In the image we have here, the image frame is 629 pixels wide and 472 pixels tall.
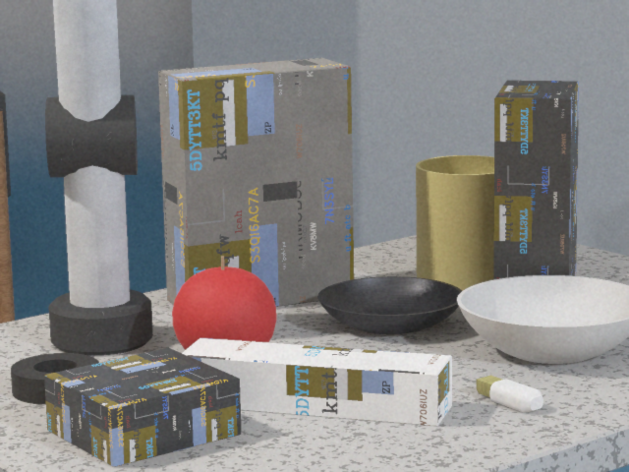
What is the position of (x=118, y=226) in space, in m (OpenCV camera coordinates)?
(-0.154, -0.007, 1.454)

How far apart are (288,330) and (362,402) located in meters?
0.230

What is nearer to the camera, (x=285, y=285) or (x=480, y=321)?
(x=480, y=321)

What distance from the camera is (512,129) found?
149.4 cm

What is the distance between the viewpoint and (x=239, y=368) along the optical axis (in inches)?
51.65

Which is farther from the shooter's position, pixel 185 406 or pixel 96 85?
pixel 96 85

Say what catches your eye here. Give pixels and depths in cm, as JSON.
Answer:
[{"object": "bowl", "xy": [390, 302], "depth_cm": 155.9}, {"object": "mug", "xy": [455, 219], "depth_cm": 159.5}]

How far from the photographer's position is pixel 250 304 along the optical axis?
54.78 inches

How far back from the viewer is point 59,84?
56.20 inches

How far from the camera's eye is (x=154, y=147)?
142.52 inches

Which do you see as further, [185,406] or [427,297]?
[427,297]

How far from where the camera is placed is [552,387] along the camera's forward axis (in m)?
1.356

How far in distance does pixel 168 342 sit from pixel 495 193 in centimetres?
29.1

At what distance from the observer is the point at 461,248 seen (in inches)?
62.99

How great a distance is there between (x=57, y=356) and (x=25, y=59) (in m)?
2.087

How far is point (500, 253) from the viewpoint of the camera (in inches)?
59.84

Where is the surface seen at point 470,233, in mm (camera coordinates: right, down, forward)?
(134, -2, 1596)

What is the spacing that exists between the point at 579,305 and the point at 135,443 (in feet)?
1.428
